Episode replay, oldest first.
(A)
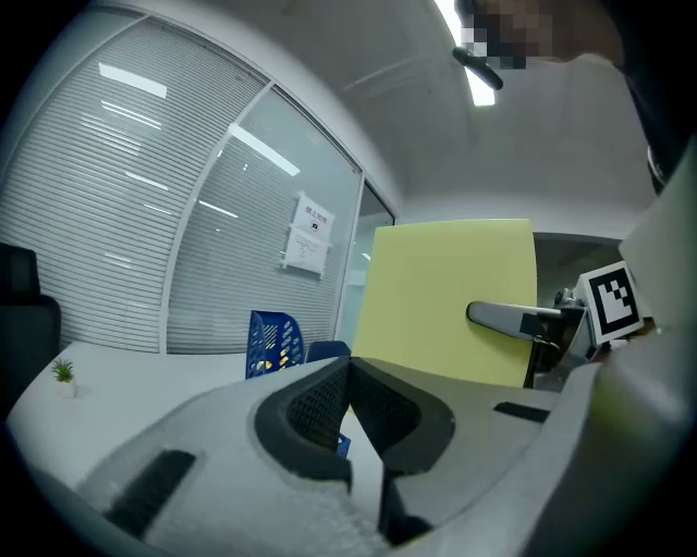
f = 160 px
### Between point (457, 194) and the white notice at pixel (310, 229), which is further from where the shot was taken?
point (457, 194)

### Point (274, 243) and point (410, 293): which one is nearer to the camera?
point (410, 293)

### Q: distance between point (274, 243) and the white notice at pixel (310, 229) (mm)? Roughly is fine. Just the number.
272

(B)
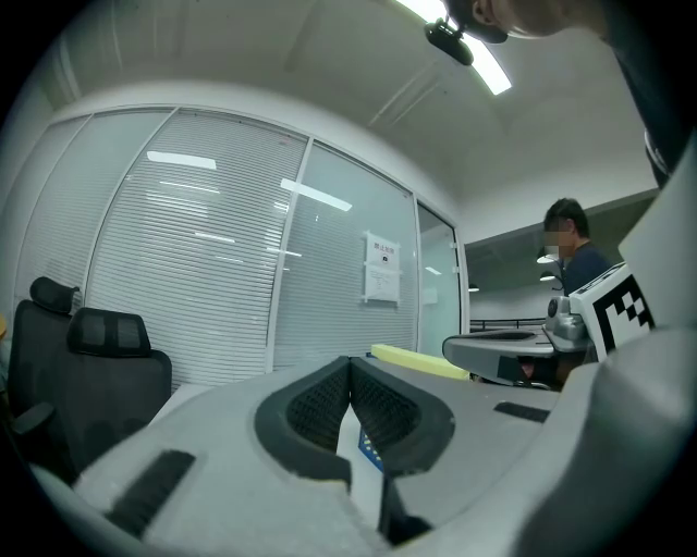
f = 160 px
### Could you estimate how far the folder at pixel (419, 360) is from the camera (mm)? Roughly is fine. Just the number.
286

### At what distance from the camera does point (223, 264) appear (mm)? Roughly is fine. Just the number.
674

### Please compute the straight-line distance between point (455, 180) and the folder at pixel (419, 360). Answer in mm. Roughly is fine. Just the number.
3087

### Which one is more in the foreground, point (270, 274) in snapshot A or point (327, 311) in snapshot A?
point (270, 274) in snapshot A

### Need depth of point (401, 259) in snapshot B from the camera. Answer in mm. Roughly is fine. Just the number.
1285

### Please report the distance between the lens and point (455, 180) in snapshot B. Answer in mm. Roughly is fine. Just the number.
2196

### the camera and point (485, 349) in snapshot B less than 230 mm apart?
Yes

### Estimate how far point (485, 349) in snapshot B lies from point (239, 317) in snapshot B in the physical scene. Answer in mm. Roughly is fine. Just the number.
857

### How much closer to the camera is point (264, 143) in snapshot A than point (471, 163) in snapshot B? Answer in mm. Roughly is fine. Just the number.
1211

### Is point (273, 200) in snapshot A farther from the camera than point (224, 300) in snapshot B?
Yes

